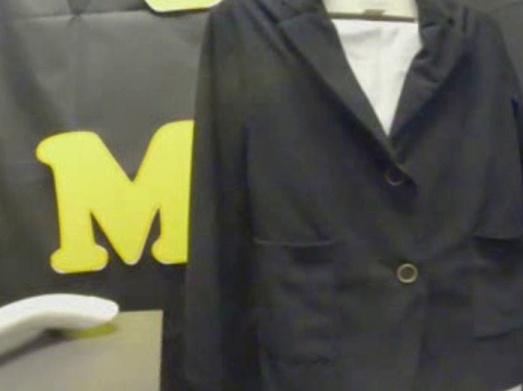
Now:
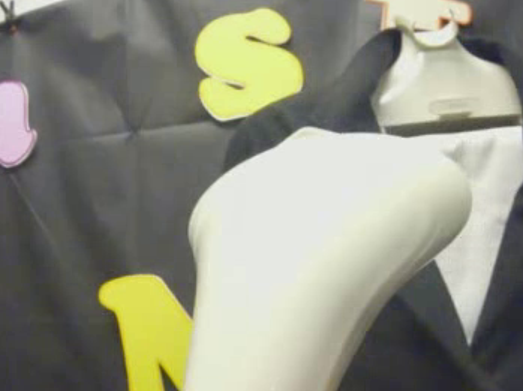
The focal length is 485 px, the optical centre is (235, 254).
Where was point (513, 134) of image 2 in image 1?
[412, 26]
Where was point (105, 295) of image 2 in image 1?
[43, 152]
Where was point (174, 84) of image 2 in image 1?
out of view
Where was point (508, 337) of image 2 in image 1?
[412, 139]
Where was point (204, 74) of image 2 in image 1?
out of view
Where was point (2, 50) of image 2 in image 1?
out of view
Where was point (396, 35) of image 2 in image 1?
out of view
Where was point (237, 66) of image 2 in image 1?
out of view
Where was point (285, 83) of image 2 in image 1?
out of view
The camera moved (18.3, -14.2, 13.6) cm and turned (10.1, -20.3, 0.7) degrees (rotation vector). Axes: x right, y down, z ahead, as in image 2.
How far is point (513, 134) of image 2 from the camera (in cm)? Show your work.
Same point in image 1: (412, 26)
Lens distortion: too large to triangulate
Depth ≈ 34.9 cm
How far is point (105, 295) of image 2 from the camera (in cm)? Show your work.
Same point in image 1: (43, 152)
Lens distortion: too large to triangulate
Depth ≈ 86.6 cm
